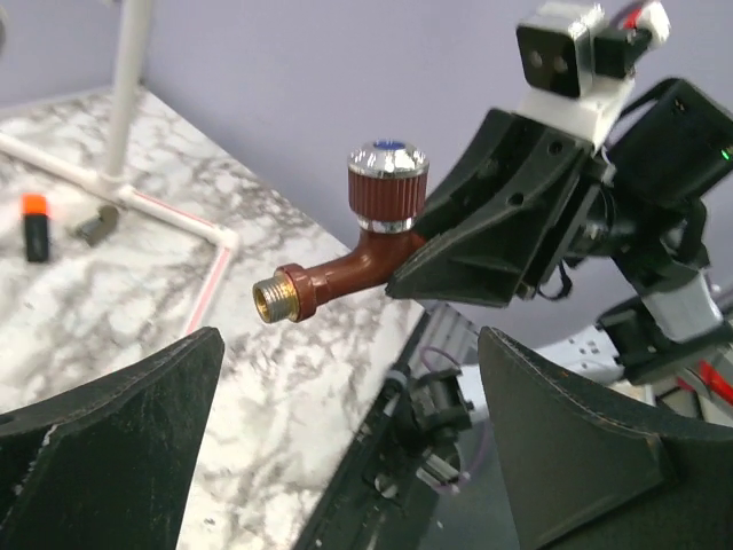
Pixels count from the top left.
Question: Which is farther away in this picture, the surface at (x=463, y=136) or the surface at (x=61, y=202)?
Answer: The surface at (x=463, y=136).

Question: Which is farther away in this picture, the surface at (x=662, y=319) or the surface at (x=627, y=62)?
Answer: The surface at (x=662, y=319).

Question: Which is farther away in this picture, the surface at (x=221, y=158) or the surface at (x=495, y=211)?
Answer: The surface at (x=221, y=158).

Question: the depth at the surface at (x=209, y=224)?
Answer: 70.1 centimeters.

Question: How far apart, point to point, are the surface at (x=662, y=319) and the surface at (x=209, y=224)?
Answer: 61.8 centimeters.

